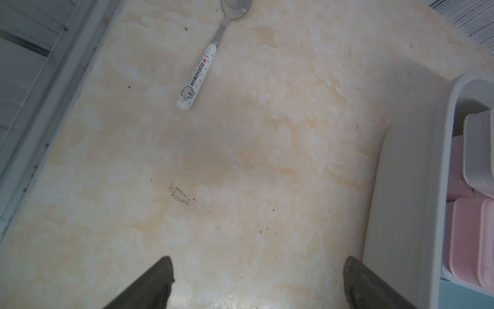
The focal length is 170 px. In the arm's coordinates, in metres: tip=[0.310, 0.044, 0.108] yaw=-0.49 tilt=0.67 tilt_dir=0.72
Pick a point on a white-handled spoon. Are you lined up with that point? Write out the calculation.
White-handled spoon: at (197, 72)
Spot straight below the gripper: (228, 226)
Offset right in the image ≈ -0.038 m
Offset up in the image ≈ 0.156 m
Image right, in the arm's axes = (cos(yaw), sin(yaw)) = (cos(-0.49), sin(-0.49)) = (0.882, -0.471)
Image up, in the arm's axes = (-sin(yaw), cos(yaw)) = (0.471, 0.882)
Move = offset right · image right + offset up · image up = -0.038 · (0.882, -0.471) + 0.156 · (0.471, 0.882) = (0.040, 0.155) m
Goal = tip + move = (0.310, 0.044) + (0.040, 0.155) = (0.350, 0.199) m
Distance to move = √(0.040² + 0.155²) = 0.160 m
Lined up (within 0.02 m)? 0.160 ≥ 0.02, so no
